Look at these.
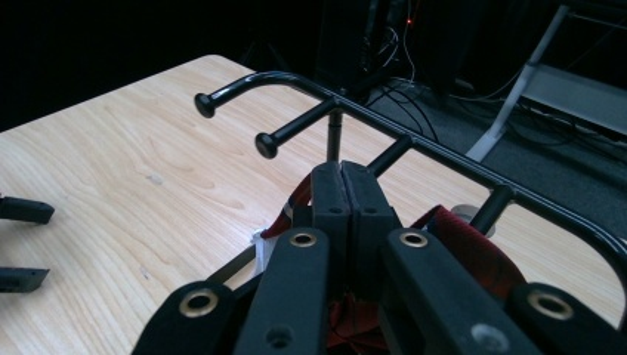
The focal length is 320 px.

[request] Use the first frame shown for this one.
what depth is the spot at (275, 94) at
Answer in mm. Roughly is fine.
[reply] Looks like 536mm.
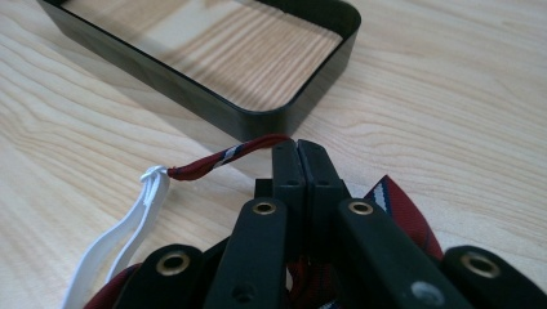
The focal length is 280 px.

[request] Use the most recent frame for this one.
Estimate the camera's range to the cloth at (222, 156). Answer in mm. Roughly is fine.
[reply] 119mm.
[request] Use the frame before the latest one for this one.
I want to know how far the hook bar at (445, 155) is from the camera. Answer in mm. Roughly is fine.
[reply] Close to 138mm.
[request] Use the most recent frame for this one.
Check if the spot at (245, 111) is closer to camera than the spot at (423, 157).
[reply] Yes.
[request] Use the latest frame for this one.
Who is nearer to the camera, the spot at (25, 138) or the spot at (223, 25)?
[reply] The spot at (25, 138) is in front.
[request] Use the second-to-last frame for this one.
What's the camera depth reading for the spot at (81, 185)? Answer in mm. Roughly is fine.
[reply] The camera is 373mm from the spot at (81, 185).
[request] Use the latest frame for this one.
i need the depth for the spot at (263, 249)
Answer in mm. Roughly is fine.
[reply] Somewhere near 58mm.
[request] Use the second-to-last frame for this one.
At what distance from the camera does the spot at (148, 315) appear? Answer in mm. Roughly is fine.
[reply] Close to 269mm.
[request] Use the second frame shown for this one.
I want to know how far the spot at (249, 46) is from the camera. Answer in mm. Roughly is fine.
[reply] 175mm.
